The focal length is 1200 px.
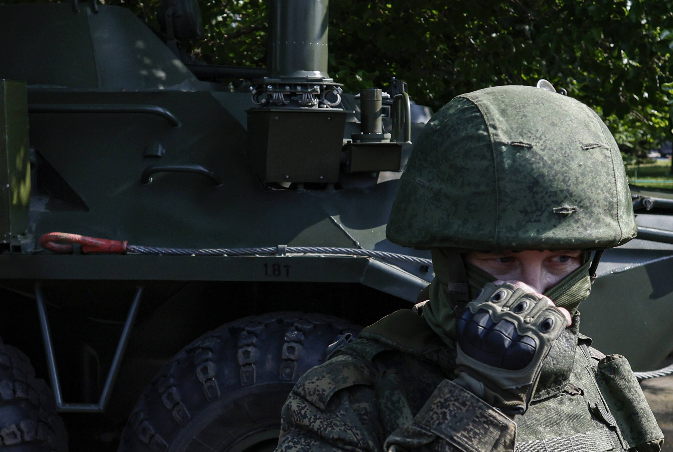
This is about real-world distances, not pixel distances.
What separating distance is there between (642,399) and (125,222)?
8.23 feet

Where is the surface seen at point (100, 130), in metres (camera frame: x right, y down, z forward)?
(-0.84, -0.34, 4.28)

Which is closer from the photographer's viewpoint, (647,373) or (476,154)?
(476,154)

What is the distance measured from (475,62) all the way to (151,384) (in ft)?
12.1

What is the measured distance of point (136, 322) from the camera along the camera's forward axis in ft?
14.4

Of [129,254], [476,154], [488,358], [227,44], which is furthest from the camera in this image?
[227,44]

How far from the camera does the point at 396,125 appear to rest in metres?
4.36

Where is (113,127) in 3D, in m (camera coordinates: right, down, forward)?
(-0.80, -0.35, 4.27)

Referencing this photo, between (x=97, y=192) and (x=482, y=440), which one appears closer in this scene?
(x=482, y=440)

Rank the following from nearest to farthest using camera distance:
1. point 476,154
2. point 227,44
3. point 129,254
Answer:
point 476,154, point 129,254, point 227,44

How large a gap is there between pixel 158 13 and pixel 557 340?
158 inches

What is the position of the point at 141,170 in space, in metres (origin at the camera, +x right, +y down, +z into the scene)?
(-0.69, -0.20, 4.23)

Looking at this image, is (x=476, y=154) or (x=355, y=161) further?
(x=355, y=161)

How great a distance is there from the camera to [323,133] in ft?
13.6

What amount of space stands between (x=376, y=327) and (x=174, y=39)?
146 inches

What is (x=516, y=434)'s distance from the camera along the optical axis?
160 cm

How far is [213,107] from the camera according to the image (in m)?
4.31

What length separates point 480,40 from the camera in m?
7.08

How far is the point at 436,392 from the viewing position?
1.52 m

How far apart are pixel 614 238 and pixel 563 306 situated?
4.8 inches

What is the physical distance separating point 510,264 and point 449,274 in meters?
0.09

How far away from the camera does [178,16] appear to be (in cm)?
526

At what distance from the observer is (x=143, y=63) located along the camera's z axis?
468 cm
